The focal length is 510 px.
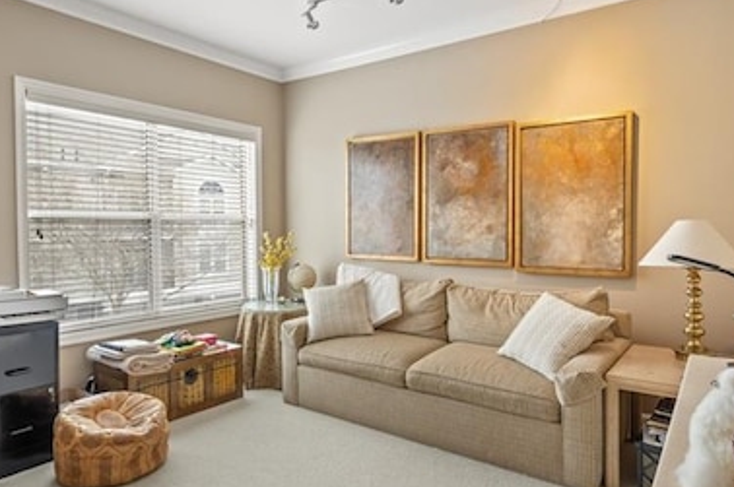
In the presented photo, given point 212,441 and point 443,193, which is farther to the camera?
point 443,193

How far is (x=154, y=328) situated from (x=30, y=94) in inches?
70.9

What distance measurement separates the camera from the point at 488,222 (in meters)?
3.70

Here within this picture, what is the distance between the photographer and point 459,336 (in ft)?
11.7

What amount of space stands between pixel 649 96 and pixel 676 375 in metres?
1.68

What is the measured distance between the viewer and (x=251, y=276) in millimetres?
4644

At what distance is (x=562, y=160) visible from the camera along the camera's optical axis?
3.36m

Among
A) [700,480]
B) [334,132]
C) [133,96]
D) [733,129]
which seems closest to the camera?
[700,480]

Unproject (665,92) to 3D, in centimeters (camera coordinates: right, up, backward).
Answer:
(178, 91, -306)

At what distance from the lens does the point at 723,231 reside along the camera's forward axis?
292 centimetres

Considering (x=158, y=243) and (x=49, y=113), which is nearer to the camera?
(x=49, y=113)

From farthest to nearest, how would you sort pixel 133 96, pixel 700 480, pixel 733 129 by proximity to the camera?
pixel 133 96, pixel 733 129, pixel 700 480

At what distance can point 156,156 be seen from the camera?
3.88 m

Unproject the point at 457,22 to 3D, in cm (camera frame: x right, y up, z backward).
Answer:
(66, 164, -374)

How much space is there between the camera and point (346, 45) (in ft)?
13.7

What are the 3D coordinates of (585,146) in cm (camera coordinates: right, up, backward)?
(140, 63, -327)

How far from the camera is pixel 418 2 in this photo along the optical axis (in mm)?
3407

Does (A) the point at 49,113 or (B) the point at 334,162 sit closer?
(A) the point at 49,113

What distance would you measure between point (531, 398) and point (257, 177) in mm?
3069

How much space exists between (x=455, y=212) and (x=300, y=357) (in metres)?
1.57

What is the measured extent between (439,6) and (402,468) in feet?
9.67

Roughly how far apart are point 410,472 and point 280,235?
9.10 ft

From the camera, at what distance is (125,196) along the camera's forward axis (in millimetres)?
3699
